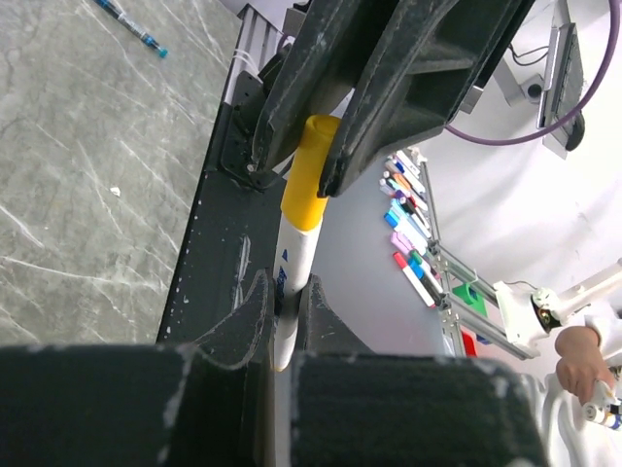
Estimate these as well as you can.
I'm trying to figure out if pixel (305,311) or pixel (385,76) is closer to the camera. Which?
Answer:
pixel (385,76)
How much distance separates the camera from pixel (255,94) in millimeters? Number only.
Answer:
463
Ranking pixel (424,452) and pixel (400,223) by distance from the camera, which comes out farther?
Answer:
pixel (400,223)
how far away is pixel (400,223) from pixel (199,51)
Answer in millimeters. Number only.
Answer:
442
I'm trying to tell which is farther from the camera, pixel (178,194) or pixel (199,51).
Answer:
pixel (199,51)
Checking: how far is pixel (385,76) from pixel (305,311) in millimeters? Number only.
Answer:
61
How far would I have to move to get from pixel (255,94) to pixel (178,194) in a straight line in millimeters? Number only.
Answer:
162
